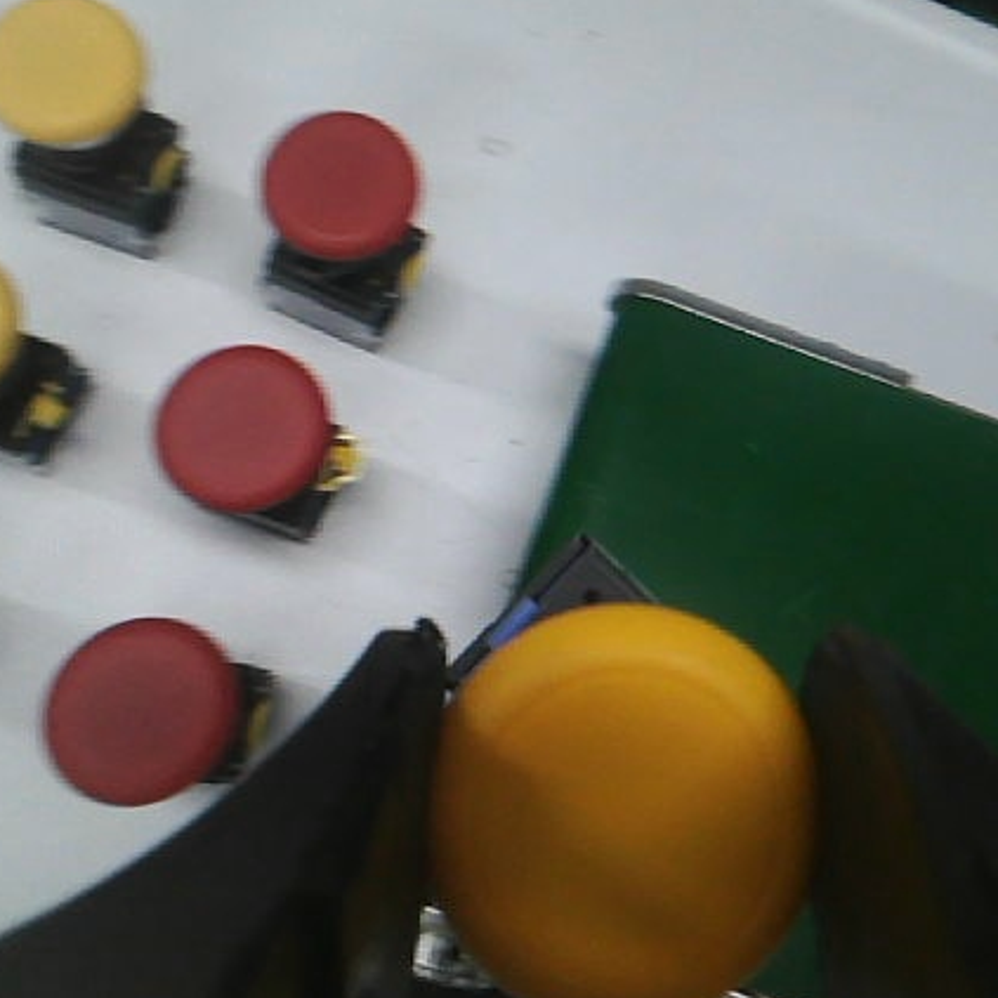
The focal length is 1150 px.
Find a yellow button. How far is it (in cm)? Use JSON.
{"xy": [621, 793], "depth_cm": 11.0}
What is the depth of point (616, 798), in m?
0.110
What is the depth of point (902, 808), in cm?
9.3
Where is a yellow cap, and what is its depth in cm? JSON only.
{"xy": [62, 64], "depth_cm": 27.3}
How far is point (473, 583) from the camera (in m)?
0.338
